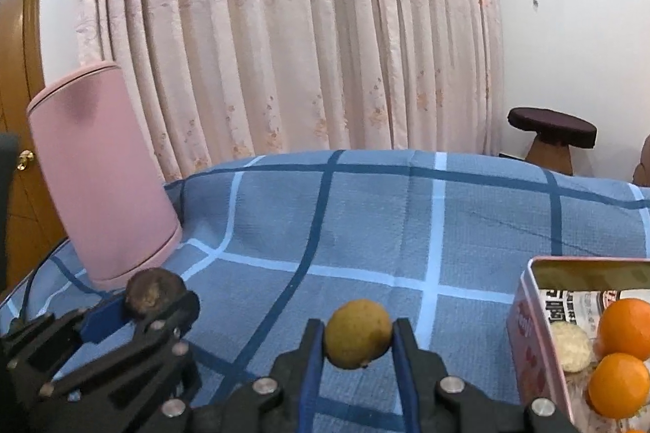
Operator: Give me the width of the small yellow-green round fruit, please.
Robot: about 25 millimetres
Operator: Estimate how far from the lens the open metal tin is.
Robot: about 144 millimetres
Operator: Please report the distance between the lens and the small yellow-green round fruit.
Robot: about 105 millimetres
Operator: What is the direct line distance between the open metal tin at pixel (529, 309) and the small yellow-green round fruit at pixel (358, 334)?
Robot: about 100 millimetres
